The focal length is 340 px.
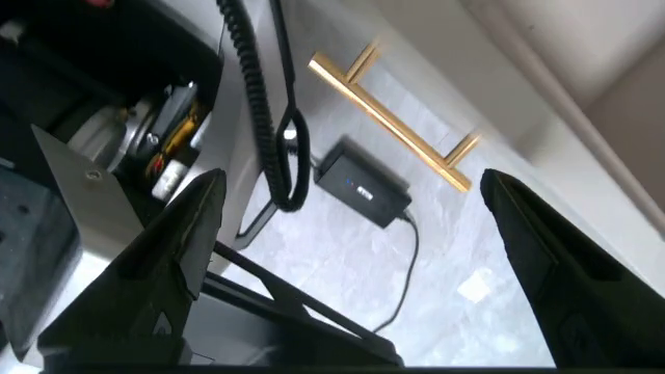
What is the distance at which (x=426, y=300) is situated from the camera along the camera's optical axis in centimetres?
104.1

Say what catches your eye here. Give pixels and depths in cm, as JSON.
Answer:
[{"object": "black adapter", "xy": [364, 187], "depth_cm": 78.5}]

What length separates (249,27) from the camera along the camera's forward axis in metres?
0.351

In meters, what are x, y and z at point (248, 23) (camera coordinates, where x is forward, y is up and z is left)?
(0.350, 0.170, 0.085)

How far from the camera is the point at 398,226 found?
0.866 meters

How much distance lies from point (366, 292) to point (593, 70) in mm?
829

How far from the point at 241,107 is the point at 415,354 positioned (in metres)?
1.159

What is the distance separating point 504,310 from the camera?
1.076m

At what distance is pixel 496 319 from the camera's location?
1.105m

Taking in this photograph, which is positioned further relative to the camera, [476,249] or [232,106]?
[476,249]

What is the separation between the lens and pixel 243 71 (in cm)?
37.2

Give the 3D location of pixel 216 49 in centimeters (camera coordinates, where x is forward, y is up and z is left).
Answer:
(39.2, 16.1, 13.2)

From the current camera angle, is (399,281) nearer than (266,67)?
No

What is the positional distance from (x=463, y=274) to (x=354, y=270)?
32.1 centimetres

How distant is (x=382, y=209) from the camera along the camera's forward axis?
824 millimetres

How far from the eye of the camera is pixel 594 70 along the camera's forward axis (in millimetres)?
308

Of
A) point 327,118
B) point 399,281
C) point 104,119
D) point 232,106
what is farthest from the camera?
point 399,281

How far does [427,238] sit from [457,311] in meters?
0.354
